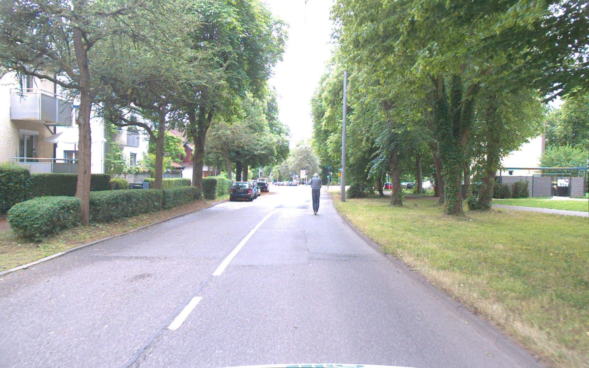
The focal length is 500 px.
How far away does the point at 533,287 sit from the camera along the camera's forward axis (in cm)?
662

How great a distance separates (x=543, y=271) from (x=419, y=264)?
1.97m

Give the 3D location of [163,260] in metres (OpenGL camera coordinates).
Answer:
(-2.65, -1.47, -9.67)

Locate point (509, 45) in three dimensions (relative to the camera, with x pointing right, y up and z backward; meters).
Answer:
(2.85, 1.76, -6.72)

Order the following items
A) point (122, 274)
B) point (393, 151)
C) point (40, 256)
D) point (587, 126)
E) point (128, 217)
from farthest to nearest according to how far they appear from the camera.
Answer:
point (587, 126) > point (393, 151) > point (128, 217) > point (40, 256) > point (122, 274)

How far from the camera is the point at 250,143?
49808mm

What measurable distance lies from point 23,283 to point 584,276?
8.77 metres

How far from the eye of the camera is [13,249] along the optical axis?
10.4m

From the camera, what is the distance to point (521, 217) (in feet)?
68.4

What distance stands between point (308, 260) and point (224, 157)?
139ft

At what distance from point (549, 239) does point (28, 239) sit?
12927 mm

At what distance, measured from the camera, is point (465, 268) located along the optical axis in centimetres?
837

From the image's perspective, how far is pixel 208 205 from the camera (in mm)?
29862

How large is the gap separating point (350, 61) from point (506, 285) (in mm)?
6167

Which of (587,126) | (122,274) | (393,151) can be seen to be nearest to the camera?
(122,274)

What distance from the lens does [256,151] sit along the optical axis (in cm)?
5701

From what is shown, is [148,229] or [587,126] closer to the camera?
[148,229]

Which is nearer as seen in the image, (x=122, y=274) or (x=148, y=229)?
(x=122, y=274)

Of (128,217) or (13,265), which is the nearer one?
(13,265)

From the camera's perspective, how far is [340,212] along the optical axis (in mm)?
25082

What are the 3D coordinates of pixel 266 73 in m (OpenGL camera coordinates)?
(-2.12, 6.60, -31.95)

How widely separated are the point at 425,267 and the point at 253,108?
51.2 m

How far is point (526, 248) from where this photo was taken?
1139cm
